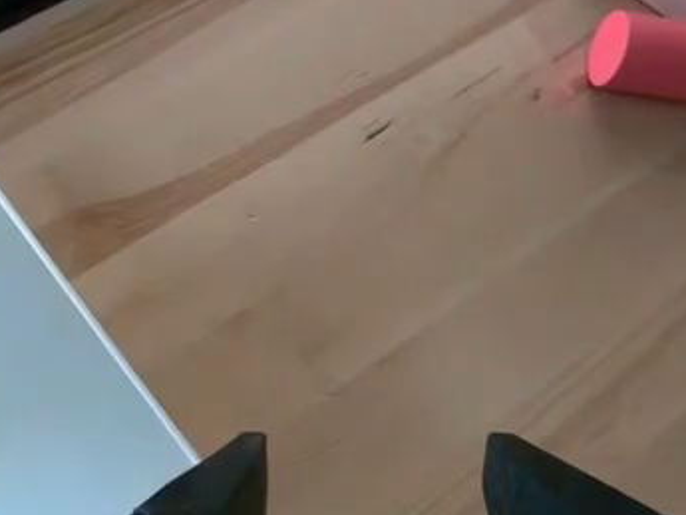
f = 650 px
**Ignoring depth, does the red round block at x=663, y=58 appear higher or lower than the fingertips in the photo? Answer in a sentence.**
The red round block at x=663, y=58 is higher in the photo.

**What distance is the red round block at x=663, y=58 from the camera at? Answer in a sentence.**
As far as I can tell, the red round block at x=663, y=58 is 26 cm from the camera.

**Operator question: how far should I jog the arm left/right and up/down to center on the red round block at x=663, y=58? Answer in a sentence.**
The sideways and vertical offset from the gripper's axis to the red round block at x=663, y=58 is 13 cm to the right and 8 cm up.

